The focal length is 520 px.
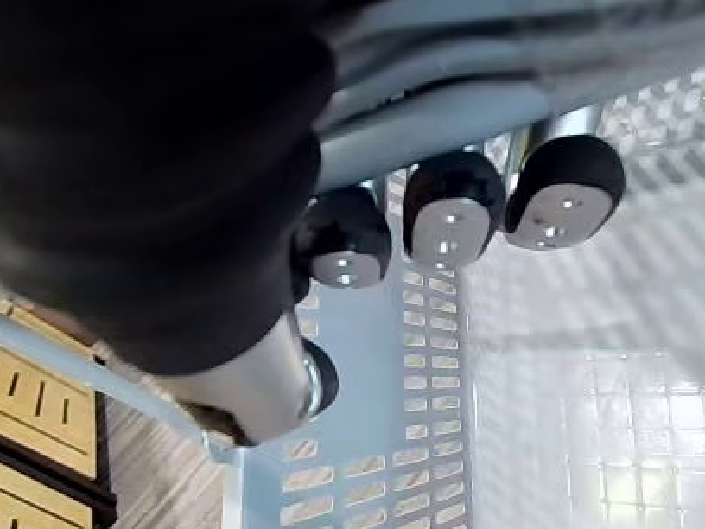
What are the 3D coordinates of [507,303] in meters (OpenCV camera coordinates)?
(0.099, 0.025, 0.333)

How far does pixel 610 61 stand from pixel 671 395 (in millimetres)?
263

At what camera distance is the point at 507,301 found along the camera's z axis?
0.333 meters

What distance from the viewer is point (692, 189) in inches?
11.26

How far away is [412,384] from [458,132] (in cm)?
23.1

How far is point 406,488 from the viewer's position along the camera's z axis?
0.278m

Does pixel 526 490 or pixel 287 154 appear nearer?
pixel 287 154

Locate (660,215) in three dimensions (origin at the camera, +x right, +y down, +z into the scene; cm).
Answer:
(17.1, -2.7, 29.1)

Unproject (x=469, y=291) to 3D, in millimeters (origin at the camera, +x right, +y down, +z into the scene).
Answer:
(78, 18, 348)

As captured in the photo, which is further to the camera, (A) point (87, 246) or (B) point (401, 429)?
(B) point (401, 429)

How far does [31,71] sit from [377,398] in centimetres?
24.6

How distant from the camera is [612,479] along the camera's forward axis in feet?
0.939

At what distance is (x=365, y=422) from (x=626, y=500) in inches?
5.98

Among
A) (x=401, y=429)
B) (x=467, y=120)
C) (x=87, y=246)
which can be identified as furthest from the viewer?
(x=401, y=429)

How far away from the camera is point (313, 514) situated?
22.5 cm

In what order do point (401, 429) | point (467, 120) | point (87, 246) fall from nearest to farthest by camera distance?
point (87, 246) < point (467, 120) < point (401, 429)

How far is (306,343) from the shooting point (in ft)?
0.406

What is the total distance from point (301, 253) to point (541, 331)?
25.3 centimetres

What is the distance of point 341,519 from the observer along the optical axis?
0.781 ft

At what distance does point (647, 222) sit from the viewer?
29.4 centimetres

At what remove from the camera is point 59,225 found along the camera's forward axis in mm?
56

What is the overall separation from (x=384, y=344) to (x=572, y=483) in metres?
0.137

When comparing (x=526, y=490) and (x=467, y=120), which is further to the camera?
(x=526, y=490)
